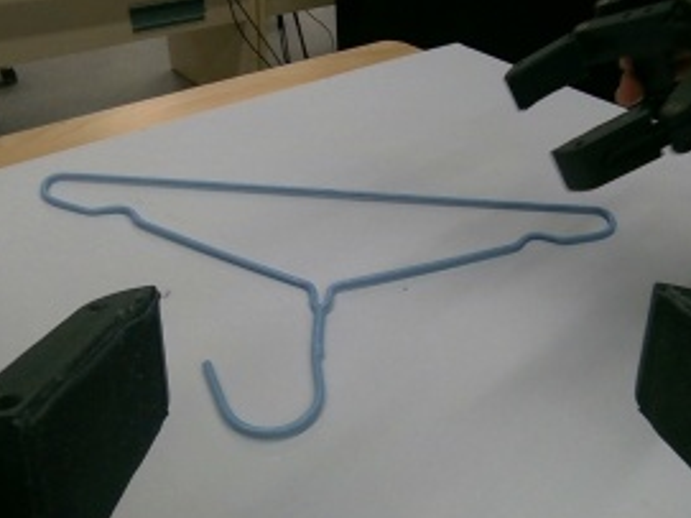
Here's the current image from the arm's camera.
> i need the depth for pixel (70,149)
16.5 inches
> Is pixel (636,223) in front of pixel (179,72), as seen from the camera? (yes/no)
yes
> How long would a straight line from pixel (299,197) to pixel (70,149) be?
7.2 inches
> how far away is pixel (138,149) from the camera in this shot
16.7 inches
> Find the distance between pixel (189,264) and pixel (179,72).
72.4 inches
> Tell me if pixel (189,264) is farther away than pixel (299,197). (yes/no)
no
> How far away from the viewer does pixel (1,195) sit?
14.6 inches
